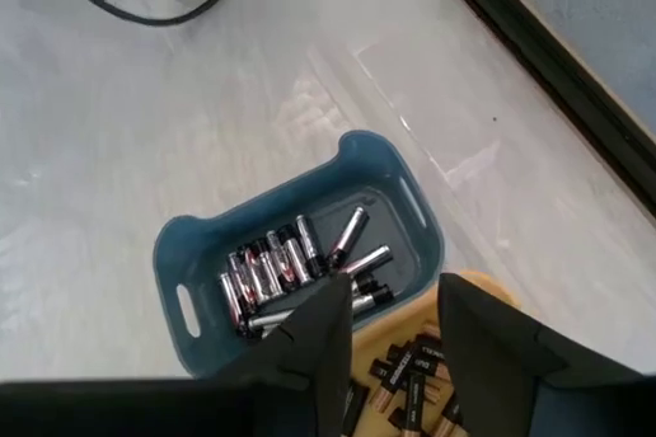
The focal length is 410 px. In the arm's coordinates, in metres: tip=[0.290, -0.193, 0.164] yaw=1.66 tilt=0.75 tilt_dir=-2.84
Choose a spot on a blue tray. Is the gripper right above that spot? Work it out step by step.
Blue tray: at (295, 273)
Where the gripper would land: (419, 347)
Offset right in the picture ≈ -0.080 m
Offset up in the picture ≈ 0.048 m
Picture right, in the arm's axes = (cos(yaw), sin(yaw)) = (cos(1.66), sin(1.66)) = (-0.089, 0.996)
Picture up, in the arm's axes = (-sin(yaw), cos(yaw)) = (-0.996, -0.089)
Move = offset right · picture right + offset up · picture up = -0.080 · (-0.089, 0.996) + 0.048 · (-0.996, -0.089) = (-0.041, -0.084) m
Goal = tip + move = (0.290, -0.193) + (-0.041, -0.084) = (0.249, -0.277) m
Distance to move = √((-0.041)² + (-0.084)²) = 0.093 m
Lined up (within 0.02 m)? 0.093 ≥ 0.02, so no
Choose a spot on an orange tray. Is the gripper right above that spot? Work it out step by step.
Orange tray: at (412, 381)
Where the gripper would land: (419, 347)
Offset right in the picture ≈ -0.005 m
Offset up in the picture ≈ -0.020 m
Picture right, in the arm's axes = (cos(yaw), sin(yaw)) = (cos(1.66), sin(1.66)) = (-0.089, 0.996)
Picture up, in the arm's axes = (-sin(yaw), cos(yaw)) = (-0.996, -0.089)
Move = offset right · picture right + offset up · picture up = -0.005 · (-0.089, 0.996) + (-0.020) · (-0.996, -0.089) = (0.020, -0.003) m
Goal = tip + move = (0.290, -0.193) + (0.020, -0.003) = (0.310, -0.196) m
Distance to move = √(0.020² + (-0.003)²) = 0.02022 m
Lined up (within 0.02 m)? 0.02022 ≥ 0.02, so no
